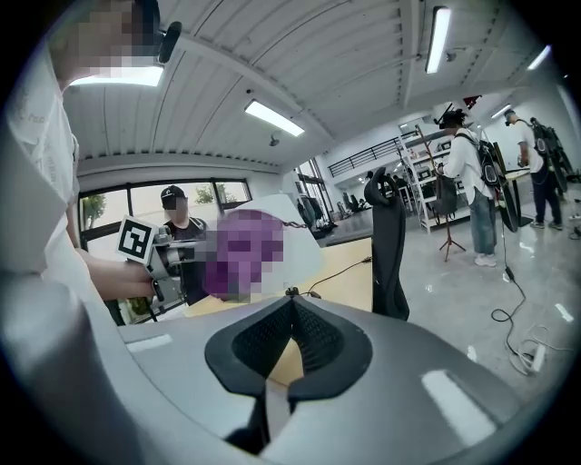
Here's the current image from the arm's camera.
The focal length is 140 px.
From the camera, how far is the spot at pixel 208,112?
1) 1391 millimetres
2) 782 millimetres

1

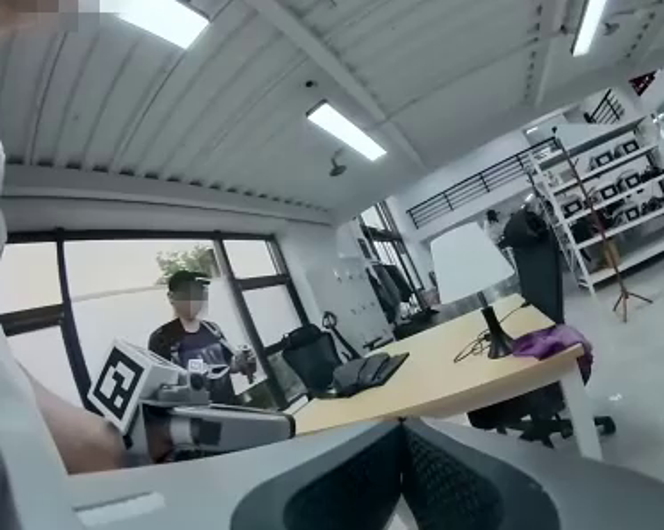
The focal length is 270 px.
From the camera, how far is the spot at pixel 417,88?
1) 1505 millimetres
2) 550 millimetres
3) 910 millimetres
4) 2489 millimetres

4

